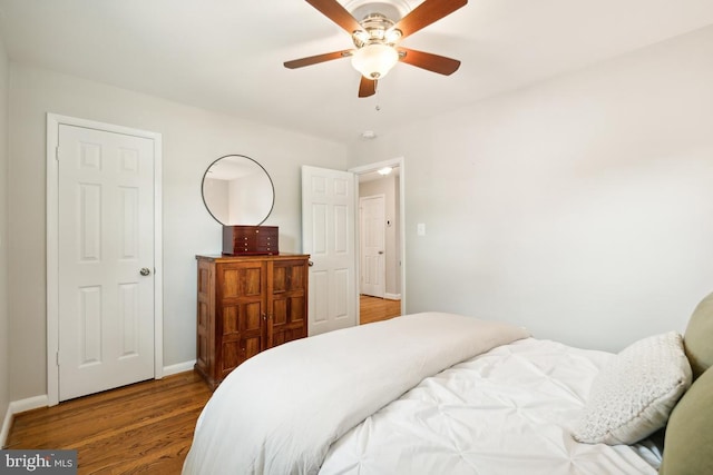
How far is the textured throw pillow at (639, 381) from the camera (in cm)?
83.5
